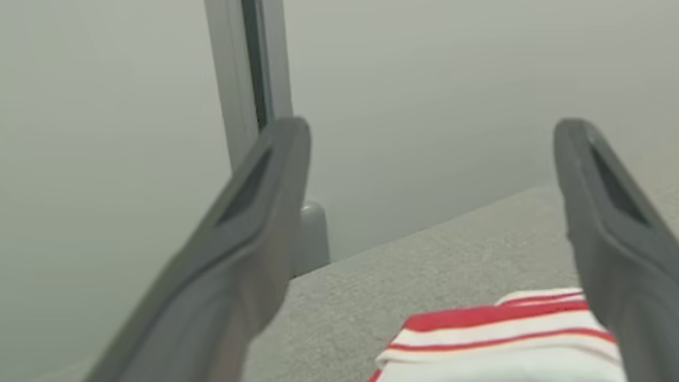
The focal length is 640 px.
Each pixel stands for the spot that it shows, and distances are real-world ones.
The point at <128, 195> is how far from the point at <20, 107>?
Approximately 113 millimetres.
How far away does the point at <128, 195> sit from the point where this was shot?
Approximately 591 millimetres.
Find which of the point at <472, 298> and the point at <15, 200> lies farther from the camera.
The point at <15, 200>.
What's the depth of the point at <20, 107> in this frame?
Approximately 525 millimetres.
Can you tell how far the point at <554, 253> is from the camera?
Approximately 371 millimetres.
